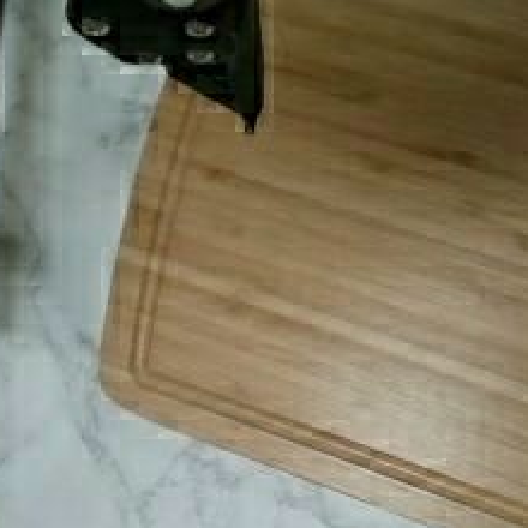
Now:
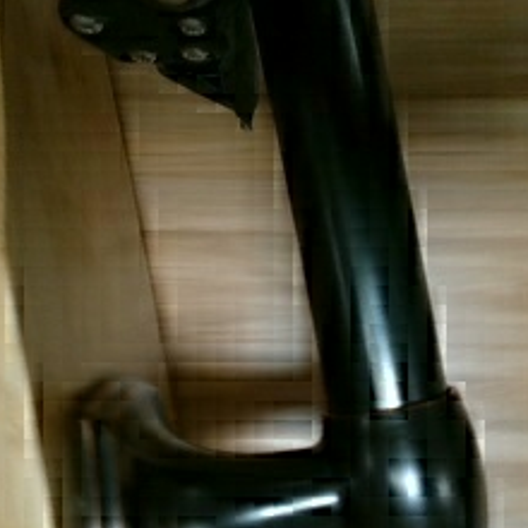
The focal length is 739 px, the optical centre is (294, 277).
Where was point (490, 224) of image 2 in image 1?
[419, 226]
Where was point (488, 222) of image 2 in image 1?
[418, 224]
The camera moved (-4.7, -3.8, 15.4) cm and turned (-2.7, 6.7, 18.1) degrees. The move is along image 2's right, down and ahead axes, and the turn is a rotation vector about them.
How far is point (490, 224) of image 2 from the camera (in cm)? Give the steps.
In image 1: (419, 226)
Lens distortion: small
Corrected for the turn = (419, 226) rotated by (2.7, -6.7, -18.1) degrees = (306, 169)
Disparity in x = 306 - 490 = -184 px
Pixels from centre = 306 - 294 = 12 px
Depth = (focal length · move right - pixels from centre · move ahead) / disparity = (739 · (-4.7) - 12 · 15.4) / (-184) = (-3473.3 - 184.8) / (-184) = -3658.1 / (-184) = 19.9 cm
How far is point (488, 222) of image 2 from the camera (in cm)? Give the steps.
In image 1: (418, 224)
Lens distortion: small
Corrected for the turn = (418, 224) rotated by (2.7, -6.7, -18.1) degrees = (304, 168)
Disparity in x = 304 - 488 = -184 px
Pixels from centre = 304 - 294 = 10 px
Depth = (focal length · move right - pixels from centre · move ahead) / disparity = (739 · (-4.7) - 10 · 15.4) / (-184) = (-3473.3 - 154) / (-184) = -3627.3 / (-184) = 19.7 cm
